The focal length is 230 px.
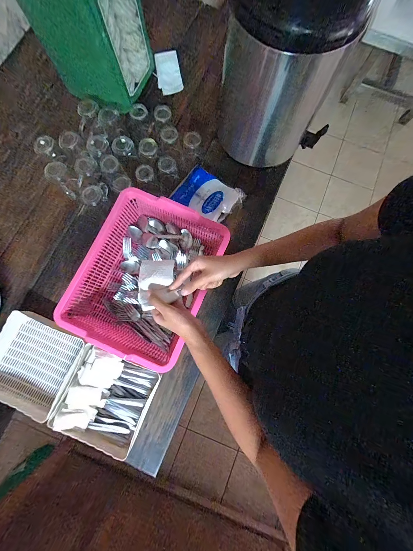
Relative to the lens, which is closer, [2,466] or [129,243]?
[129,243]

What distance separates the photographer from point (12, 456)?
122.2 centimetres

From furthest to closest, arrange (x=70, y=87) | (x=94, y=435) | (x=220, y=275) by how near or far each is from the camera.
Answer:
(x=70, y=87) > (x=94, y=435) > (x=220, y=275)

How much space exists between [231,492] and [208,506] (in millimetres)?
126

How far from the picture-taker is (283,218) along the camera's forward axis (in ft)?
4.939

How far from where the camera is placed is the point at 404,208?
274 millimetres

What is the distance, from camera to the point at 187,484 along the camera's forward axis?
1.075m

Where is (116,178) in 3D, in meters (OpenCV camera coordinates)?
(-0.253, -0.272, 0.636)

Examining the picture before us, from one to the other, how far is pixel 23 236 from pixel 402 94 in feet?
7.317

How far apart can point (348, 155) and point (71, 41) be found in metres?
1.638

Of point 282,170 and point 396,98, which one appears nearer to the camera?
point 282,170

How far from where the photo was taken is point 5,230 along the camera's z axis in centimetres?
68.8

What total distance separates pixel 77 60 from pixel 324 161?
145.0 centimetres

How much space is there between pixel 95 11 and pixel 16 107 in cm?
43.1

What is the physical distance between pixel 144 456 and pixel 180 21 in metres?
1.713

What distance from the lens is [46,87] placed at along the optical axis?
0.752 meters

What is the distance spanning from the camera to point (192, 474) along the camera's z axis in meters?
1.103

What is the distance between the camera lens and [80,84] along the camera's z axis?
715 mm

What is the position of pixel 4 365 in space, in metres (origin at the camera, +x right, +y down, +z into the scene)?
(-0.549, 0.245, 0.611)

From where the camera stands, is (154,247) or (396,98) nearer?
(154,247)

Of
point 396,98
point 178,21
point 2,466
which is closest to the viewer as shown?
point 178,21

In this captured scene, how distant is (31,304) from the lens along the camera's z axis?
2.139 feet

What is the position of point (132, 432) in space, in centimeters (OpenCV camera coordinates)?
(-19.3, 40.7, 58.7)
